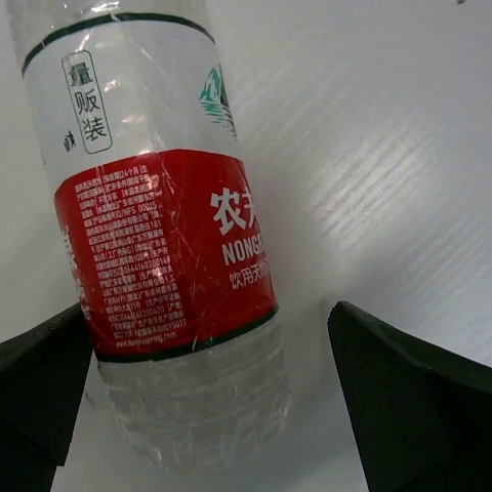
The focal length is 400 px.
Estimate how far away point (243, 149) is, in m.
0.160
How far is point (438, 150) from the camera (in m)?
0.150
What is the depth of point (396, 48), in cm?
15.0
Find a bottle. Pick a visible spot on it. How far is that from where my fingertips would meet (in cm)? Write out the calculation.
Where the fingertips would meet: at (211, 309), depth ≈ 14.9 cm
Bottle: at (124, 77), depth ≈ 10.5 cm
Ahead = object depth - fingertip depth = 10.5 - 14.9 = -4.4 cm
Right of the fingertips ≈ -2.2 cm
Down from the fingertips ≈ -6.7 cm
Distance = √(ahead² + right² + down²) = √((-4.4)² + (-2.2)² + (-6.7)²) = 8.3 cm
